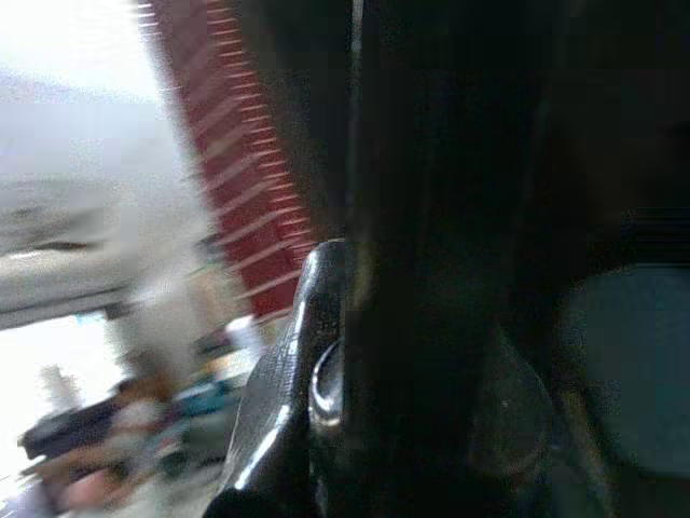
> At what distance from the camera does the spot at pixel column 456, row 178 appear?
6.0 centimetres
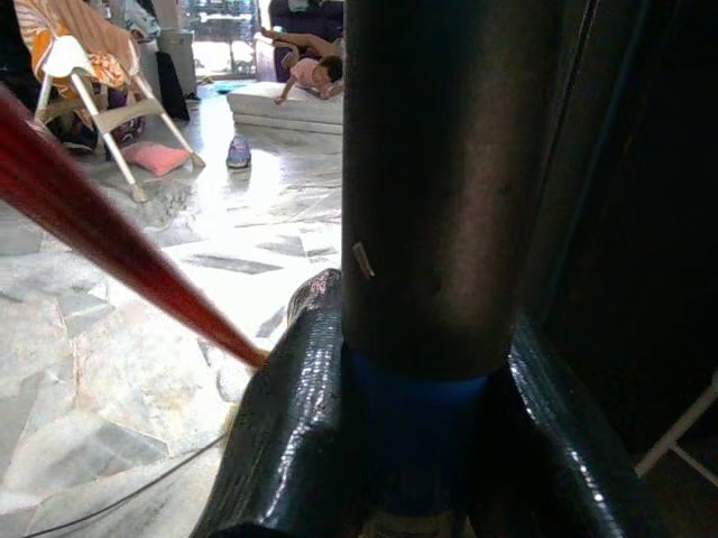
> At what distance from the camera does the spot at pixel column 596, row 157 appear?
54.0 centimetres
